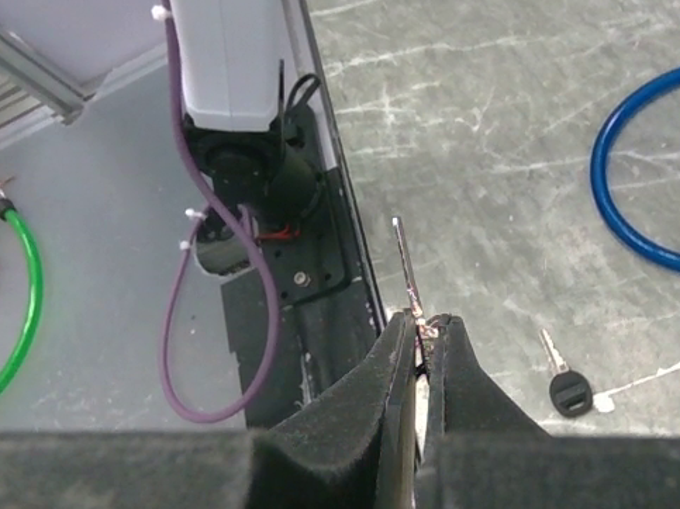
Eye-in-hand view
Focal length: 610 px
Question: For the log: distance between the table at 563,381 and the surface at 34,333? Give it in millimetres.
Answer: About 501 mm.

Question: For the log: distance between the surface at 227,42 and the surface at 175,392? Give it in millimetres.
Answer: About 297 mm.

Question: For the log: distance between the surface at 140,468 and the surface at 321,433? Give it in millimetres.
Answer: About 46 mm.

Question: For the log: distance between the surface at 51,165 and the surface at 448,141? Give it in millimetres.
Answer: About 467 mm.

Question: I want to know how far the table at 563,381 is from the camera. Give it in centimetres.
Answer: About 38.5 cm.

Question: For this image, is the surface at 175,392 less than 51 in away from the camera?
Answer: Yes.

